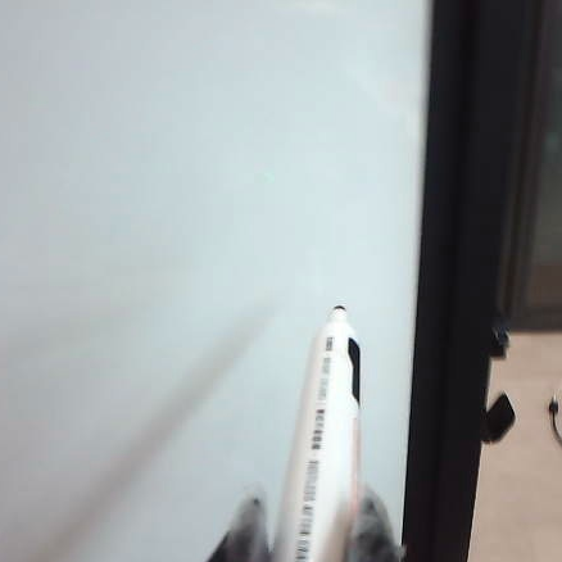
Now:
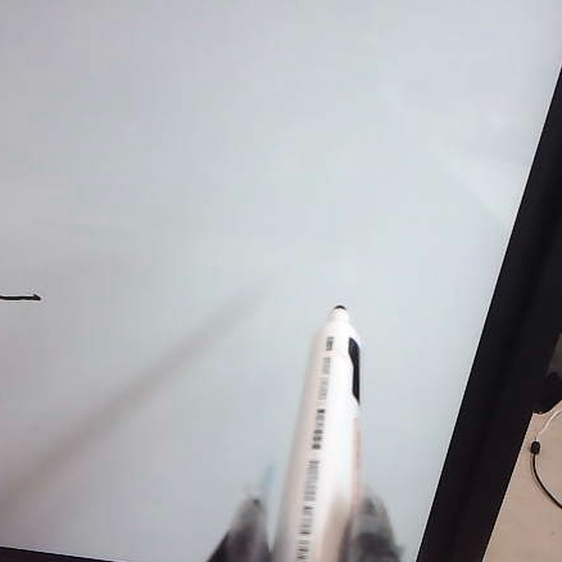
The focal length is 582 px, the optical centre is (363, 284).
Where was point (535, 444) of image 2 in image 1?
[553, 405]
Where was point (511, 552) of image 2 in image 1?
[541, 520]
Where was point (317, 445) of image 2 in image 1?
on the gripper
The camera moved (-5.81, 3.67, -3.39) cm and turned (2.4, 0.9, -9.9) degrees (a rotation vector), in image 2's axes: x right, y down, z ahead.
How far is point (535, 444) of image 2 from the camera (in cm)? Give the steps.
In image 1: (553, 405)
Lens distortion: small
Without the rotation = (553, 405) rotated by (-2.4, -0.9, 9.9) degrees = (519, 460)
Shift in x = 519 - 535 = -16 px
Pixels from centre = 519 - 363 = 156 px
Depth = (focal length * move right - pixels from centre * move ahead) / shift = (582 * (-5.81) - 156 * (-3.39)) / (-16) = (-3381.42 - (-528.84)) / (-16) = -2852.58 / (-16) = 178.3 cm
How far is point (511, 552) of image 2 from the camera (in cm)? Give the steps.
In image 1: (541, 520)
Lens distortion: small
Without the rotation = (541, 520) rotated by (-2.4, -0.9, 9.9) degrees = (489, 575)
Shift in y = 575 - 552 = 23 px
Pixels from centre = 575 - 284 = 291 px
Depth = (focal length * move down - pixels from centre * move ahead) / shift = (582 * 3.67 - 291 * (-3.39)) / 23 = (2135.94 - (-986.49)) / 23 = 3122.43 / 23 = 135.8 cm
